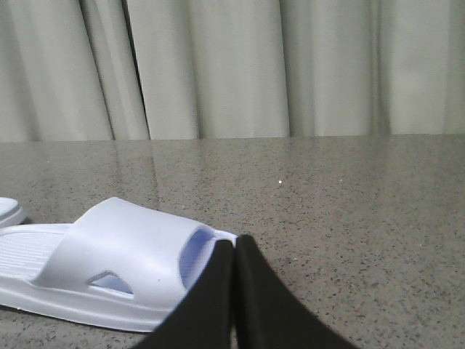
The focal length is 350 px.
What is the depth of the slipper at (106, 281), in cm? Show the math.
Physical span ≈ 8.9 cm
Edge pixels: (97, 325), (124, 202)
Span in pixels = sqrt((124 - 97)^2 + (325 - 202)^2) = 126 px
Depth = focal length * physical span / span in pixels = 350 * 8.9 / 126 = 24.7 cm
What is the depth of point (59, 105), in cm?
70.1
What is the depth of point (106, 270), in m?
0.229
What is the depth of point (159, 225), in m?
0.263
